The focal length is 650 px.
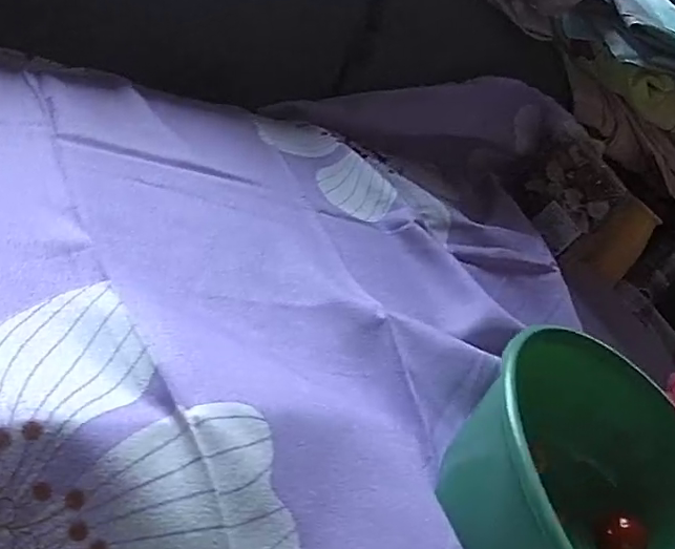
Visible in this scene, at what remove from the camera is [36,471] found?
0.164 meters

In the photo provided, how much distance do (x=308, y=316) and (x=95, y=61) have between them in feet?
0.929

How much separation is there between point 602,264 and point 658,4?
1.118 feet

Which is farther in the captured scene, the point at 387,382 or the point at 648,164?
the point at 648,164

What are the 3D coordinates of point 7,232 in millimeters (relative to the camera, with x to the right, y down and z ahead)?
(-138, -24, 251)

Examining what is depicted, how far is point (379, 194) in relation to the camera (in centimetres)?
47.6

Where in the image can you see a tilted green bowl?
(536, 423)

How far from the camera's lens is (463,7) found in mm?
616

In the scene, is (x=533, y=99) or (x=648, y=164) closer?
(x=533, y=99)

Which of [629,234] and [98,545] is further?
[629,234]

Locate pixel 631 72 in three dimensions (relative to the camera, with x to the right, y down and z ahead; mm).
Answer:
(326, -238, 641)

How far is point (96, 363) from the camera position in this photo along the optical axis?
0.201 meters

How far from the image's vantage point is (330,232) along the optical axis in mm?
410

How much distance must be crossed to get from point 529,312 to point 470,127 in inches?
8.29

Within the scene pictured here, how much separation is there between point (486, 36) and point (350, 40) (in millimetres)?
154

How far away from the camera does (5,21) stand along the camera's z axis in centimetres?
40.6

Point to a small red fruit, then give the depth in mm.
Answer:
(621, 536), 312 mm

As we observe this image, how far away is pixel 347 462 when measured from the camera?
227mm

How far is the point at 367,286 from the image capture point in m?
0.380
